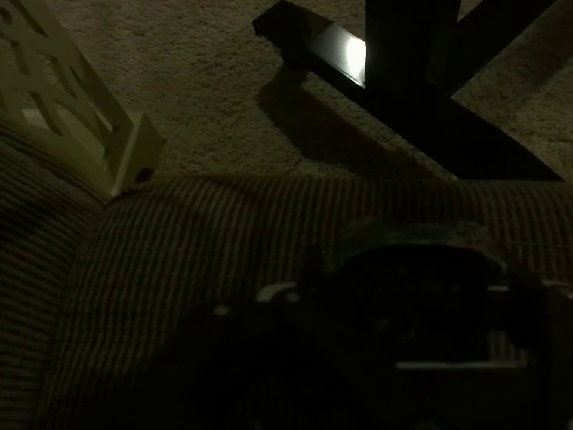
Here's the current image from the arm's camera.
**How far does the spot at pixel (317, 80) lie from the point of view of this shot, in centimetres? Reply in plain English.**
Depth: 85.9 cm.

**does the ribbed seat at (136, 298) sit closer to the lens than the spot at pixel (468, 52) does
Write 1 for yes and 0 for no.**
1

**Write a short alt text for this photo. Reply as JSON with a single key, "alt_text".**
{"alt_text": "Dim view down over a ribbed fabric cushion, with a dark furniture base on carpet and a pale lattice-like object at the left."}

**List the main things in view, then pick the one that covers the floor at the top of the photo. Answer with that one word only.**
Carpet

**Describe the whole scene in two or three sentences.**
The photo is a dim, downward view of a ribbed, striped fabric surface that looks like a seat cushion, with dark gripper parts in front of it. Beyond it, a dark, glossy base with spreading legs stands on a light carpet and catches a bright reflection. A pale yellowish object with an openwork pattern stands at the upper left.

